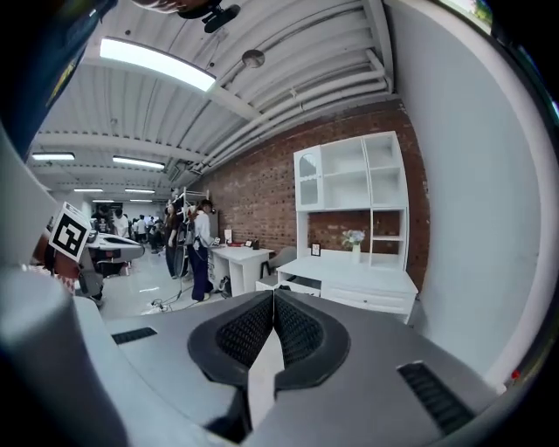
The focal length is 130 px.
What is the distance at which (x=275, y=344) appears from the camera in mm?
982

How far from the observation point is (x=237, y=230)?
239.4 centimetres

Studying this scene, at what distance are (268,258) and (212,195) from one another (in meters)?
2.166

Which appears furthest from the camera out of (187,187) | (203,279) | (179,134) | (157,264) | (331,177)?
(187,187)

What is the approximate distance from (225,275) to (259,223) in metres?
1.043

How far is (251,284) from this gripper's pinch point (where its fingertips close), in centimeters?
160.0

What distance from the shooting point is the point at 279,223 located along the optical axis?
6.035ft

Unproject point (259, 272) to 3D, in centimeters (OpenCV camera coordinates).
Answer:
(-22.2, 64.5, 161.1)

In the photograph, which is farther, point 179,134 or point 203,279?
point 179,134

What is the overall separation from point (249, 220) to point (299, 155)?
132.4cm

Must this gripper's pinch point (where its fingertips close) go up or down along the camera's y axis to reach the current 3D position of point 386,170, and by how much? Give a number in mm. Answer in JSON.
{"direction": "up", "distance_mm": 487}

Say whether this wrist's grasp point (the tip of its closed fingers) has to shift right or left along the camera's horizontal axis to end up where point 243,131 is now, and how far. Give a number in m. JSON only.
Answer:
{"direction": "left", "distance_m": 0.481}

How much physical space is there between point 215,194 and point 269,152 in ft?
5.483

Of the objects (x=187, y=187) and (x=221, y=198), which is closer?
(x=221, y=198)

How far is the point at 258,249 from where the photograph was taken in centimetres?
189.8

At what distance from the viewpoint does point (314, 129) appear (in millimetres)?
1476

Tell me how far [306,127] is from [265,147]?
729 millimetres

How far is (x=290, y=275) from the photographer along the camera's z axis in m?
1.213

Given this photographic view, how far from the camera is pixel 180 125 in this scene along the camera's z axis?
5.406 feet

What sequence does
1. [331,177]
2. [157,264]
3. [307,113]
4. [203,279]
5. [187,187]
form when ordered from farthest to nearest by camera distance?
[187,187] > [157,264] > [203,279] > [307,113] > [331,177]

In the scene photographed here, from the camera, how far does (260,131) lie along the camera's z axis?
1674mm

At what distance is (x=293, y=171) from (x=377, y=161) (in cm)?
99.8

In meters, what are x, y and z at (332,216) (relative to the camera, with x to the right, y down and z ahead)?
(0.612, -0.059, 1.406)

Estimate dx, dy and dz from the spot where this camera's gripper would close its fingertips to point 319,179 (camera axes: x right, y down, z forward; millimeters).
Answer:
(400, -455, 1068)

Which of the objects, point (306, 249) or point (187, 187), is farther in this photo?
point (187, 187)

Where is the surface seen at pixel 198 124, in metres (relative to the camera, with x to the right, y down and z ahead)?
(-1.332, -1.662, 1.737)

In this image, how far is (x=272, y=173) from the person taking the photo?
1891mm
